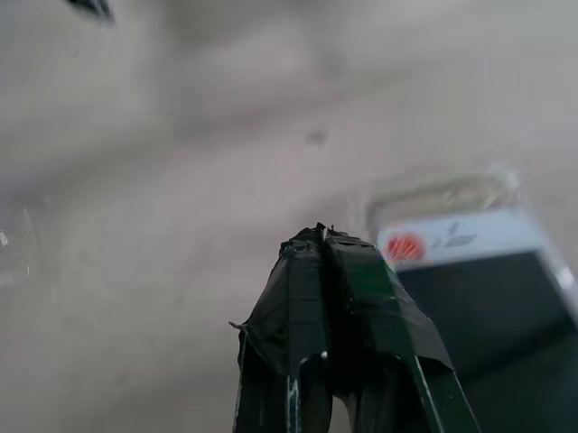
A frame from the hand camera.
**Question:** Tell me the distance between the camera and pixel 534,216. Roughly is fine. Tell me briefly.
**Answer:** Estimated at 12cm.

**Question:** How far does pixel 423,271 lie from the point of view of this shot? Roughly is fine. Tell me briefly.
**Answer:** Somewhere near 11cm.

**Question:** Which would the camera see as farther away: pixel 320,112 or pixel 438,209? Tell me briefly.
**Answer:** Pixel 320,112, I'd say.

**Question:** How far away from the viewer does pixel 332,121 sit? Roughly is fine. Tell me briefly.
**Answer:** Roughly 15cm.

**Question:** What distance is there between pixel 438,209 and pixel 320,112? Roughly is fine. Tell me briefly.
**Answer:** 6cm

